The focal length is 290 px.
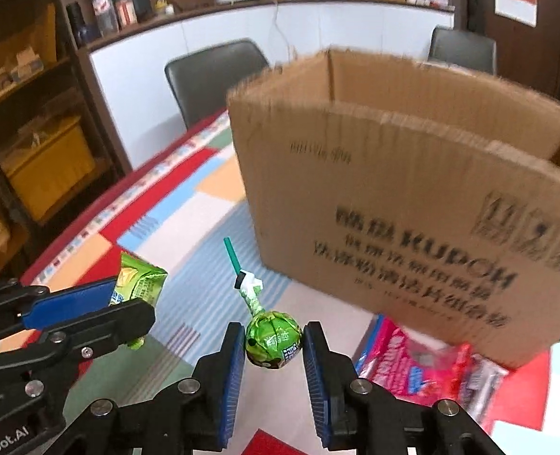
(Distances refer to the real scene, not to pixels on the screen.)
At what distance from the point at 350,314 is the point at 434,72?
203 millimetres

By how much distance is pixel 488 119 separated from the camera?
0.598ft

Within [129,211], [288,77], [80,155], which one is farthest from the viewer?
[80,155]

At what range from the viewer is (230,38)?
3.575ft

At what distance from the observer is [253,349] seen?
0.329 feet

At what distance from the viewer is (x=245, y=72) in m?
0.84

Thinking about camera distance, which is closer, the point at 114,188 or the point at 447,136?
the point at 447,136

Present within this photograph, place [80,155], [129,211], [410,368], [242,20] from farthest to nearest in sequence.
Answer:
1. [242,20]
2. [80,155]
3. [129,211]
4. [410,368]

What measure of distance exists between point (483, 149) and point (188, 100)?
0.80 meters

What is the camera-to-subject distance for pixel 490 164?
0.09 meters

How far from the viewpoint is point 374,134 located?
0.11 meters

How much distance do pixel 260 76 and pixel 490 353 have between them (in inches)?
9.35

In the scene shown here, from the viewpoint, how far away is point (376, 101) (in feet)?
0.77

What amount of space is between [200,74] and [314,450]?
0.88 m

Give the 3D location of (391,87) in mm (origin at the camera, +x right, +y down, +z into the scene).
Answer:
(94, -121, 218)

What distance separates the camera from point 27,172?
0.69m

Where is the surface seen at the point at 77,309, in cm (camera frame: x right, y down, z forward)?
(-9.5, 3.7, 11.1)

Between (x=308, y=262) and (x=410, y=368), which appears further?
(x=308, y=262)

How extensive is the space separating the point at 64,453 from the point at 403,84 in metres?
0.29

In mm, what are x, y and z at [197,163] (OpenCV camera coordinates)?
(-116, -92, 398)

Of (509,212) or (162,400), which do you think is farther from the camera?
(509,212)

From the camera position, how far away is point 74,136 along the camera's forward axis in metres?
0.83

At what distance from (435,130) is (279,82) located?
12.1 cm
